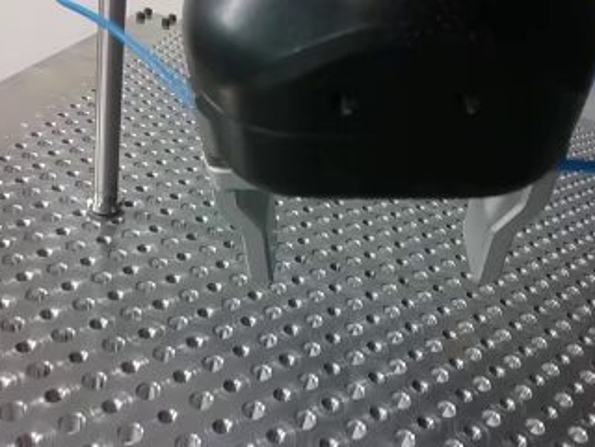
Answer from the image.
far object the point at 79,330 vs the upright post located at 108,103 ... The upright post located at 108,103
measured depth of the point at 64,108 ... 42.4 centimeters
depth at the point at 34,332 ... 23.1 centimeters
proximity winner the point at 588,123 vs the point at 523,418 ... The point at 523,418
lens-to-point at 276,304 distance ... 27.5 centimeters
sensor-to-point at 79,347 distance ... 22.8 centimeters
